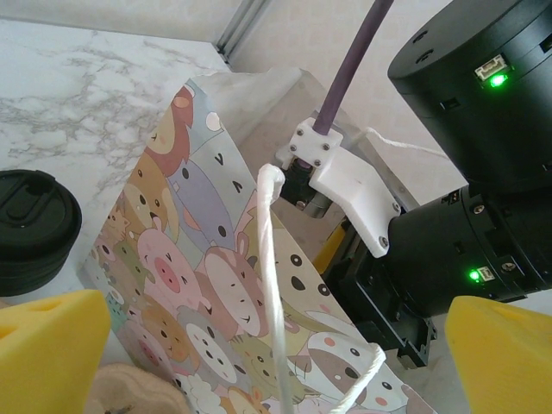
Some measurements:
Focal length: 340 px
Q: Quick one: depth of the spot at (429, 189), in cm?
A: ~61.0 centimetres.
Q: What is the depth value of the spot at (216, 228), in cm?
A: ~17.5 centimetres.
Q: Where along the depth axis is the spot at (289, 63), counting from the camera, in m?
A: ~0.704 metres.
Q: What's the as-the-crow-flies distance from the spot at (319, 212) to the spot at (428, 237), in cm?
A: ~5.5 centimetres.
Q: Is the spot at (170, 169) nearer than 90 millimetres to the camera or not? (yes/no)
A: No.
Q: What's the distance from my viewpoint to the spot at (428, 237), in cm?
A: ~16.1 centimetres.
